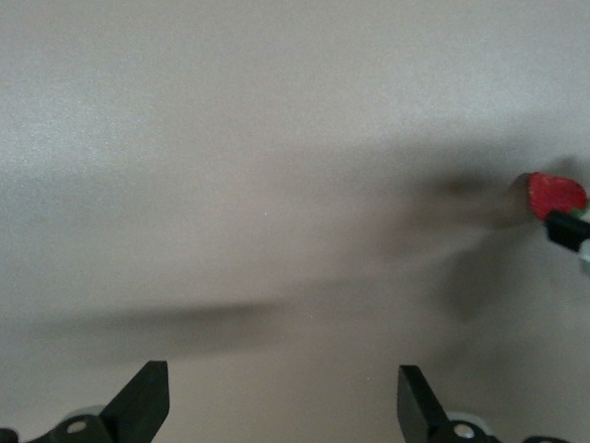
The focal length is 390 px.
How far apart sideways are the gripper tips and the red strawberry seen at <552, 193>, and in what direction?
It comes to 15.7 centimetres to the right.
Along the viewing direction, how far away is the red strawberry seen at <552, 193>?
Estimated at 23.3 centimetres.
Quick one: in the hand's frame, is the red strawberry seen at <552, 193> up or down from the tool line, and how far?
Offset is 8.3 centimetres up.
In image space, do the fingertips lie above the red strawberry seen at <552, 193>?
No.
